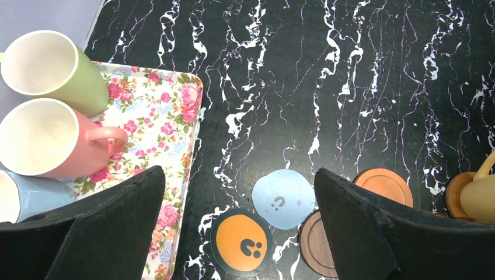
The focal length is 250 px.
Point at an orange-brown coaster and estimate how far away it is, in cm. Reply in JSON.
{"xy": [379, 180], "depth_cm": 36.6}
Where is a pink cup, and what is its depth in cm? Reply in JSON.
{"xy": [55, 146], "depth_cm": 31.5}
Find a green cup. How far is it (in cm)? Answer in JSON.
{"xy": [48, 70], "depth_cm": 31.9}
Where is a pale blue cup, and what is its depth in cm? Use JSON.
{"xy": [33, 195], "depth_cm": 25.4}
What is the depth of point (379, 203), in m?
0.090
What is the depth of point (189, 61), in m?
0.402
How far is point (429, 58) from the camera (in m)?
0.427
